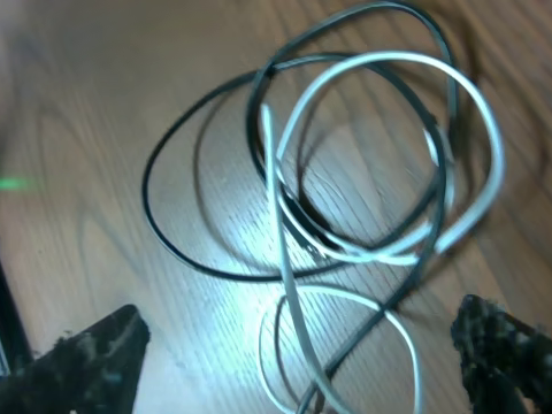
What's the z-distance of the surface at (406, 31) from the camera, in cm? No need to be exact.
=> 18 cm
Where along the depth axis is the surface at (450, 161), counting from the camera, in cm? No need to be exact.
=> 17 cm
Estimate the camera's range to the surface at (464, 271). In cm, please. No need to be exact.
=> 17 cm
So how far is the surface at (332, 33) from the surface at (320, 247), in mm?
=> 118 mm
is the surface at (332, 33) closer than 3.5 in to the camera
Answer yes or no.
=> no
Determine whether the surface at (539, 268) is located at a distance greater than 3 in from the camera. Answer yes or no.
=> yes
